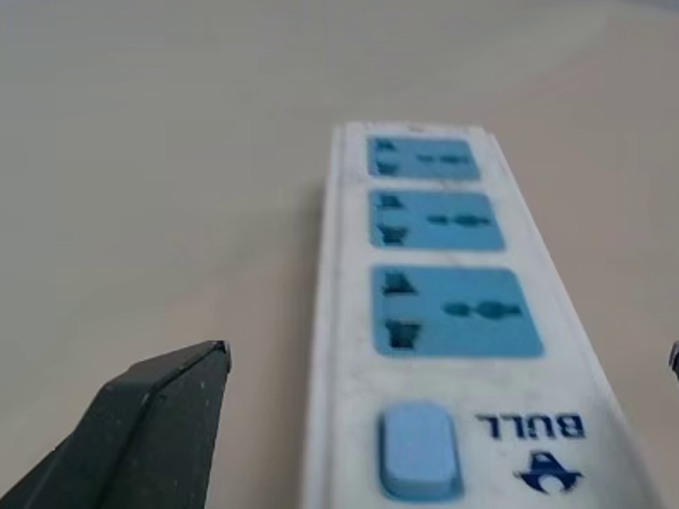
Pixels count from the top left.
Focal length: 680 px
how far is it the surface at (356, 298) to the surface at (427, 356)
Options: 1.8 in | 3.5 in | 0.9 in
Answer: 0.9 in
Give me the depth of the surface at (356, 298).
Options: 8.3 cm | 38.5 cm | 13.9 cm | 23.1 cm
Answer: 13.9 cm
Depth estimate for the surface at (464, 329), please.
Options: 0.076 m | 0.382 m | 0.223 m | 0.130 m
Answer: 0.130 m
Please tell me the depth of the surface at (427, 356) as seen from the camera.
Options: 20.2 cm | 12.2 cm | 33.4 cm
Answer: 12.2 cm
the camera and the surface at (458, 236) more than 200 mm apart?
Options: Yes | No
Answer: No
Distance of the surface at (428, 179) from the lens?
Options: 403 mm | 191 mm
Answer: 191 mm
